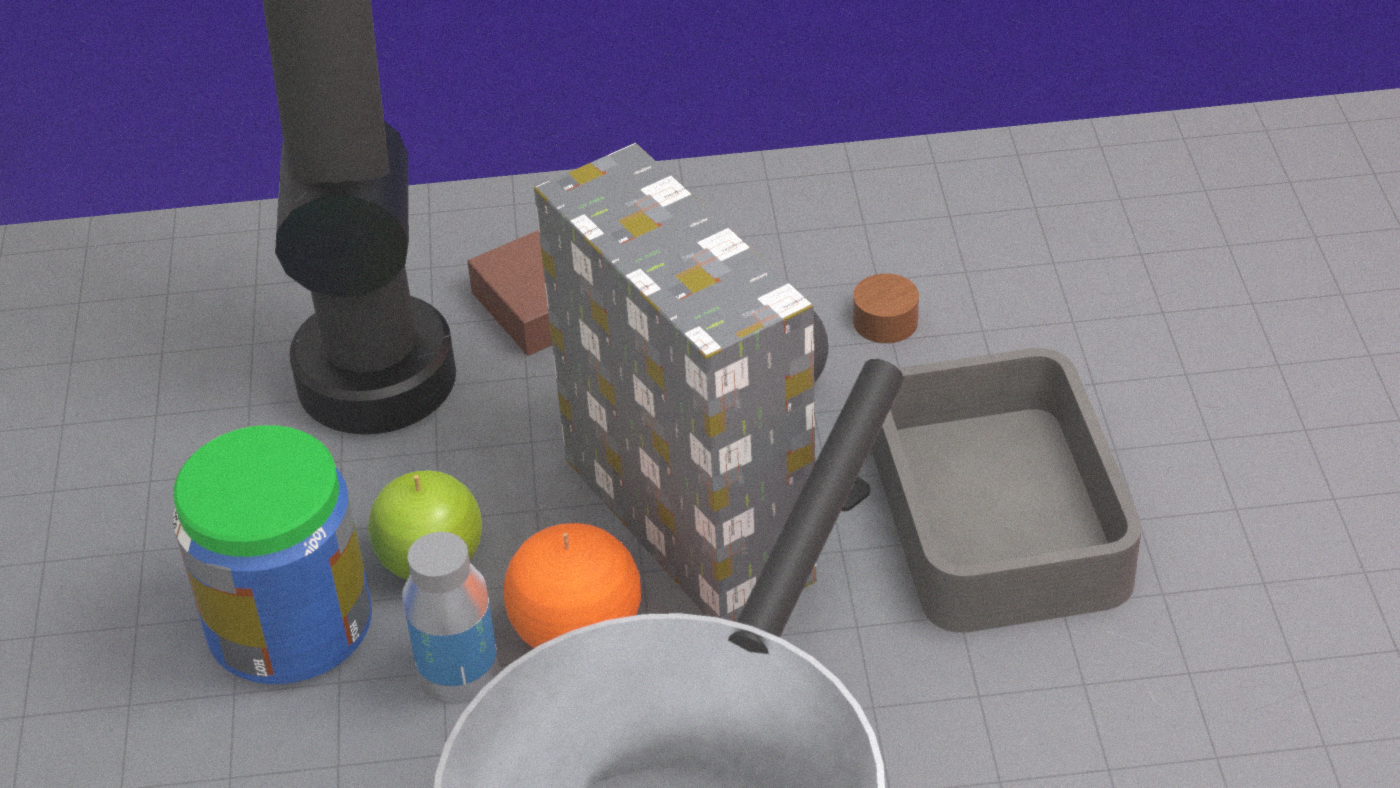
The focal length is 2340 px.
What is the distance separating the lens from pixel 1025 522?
1290 mm

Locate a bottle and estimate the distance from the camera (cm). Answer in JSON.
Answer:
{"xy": [449, 620], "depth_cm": 117.3}

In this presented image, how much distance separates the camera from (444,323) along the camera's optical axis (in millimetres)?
1384

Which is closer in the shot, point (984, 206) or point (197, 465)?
point (197, 465)

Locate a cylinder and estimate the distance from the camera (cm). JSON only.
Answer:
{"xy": [885, 308], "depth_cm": 139.4}

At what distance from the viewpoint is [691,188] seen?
4.985ft

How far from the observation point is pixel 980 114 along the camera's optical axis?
3.117 metres

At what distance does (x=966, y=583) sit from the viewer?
1.211 m

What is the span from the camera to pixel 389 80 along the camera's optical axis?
3230 millimetres

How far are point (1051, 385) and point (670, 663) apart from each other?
330 mm

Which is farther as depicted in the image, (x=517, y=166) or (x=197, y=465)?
(x=517, y=166)

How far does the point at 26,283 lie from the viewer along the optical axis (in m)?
1.479

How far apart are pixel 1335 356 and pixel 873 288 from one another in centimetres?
27.5

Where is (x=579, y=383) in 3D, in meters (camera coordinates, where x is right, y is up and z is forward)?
(-0.065, 0.006, 1.269)

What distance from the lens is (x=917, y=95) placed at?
3.154 m

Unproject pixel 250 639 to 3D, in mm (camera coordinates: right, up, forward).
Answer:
(-231, -126, 1202)

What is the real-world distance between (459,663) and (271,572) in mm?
107

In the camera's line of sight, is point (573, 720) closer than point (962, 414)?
Yes

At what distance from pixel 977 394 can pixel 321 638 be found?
397 millimetres
